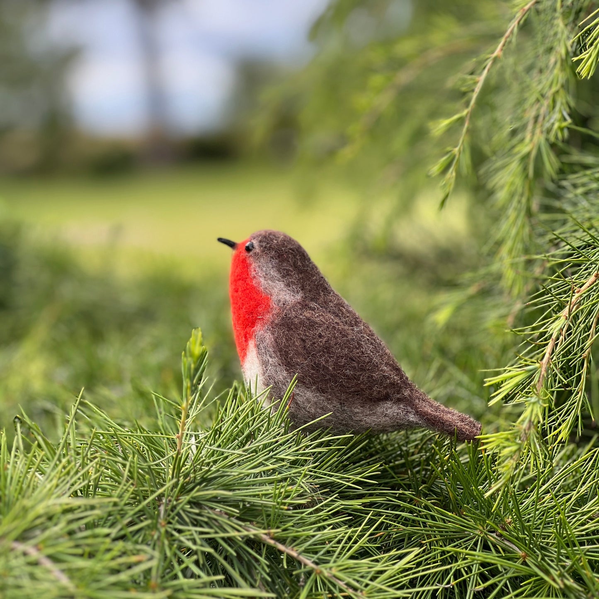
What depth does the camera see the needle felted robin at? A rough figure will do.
~27 cm
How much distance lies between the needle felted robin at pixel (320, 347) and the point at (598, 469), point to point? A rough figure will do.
~10 cm
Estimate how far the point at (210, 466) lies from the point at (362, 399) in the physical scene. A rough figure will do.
~6 cm
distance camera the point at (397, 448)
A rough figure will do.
~28 cm
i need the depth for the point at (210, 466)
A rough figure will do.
~24 cm
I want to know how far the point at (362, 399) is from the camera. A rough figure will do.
~27 cm
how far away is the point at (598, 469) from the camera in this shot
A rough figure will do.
~26 cm
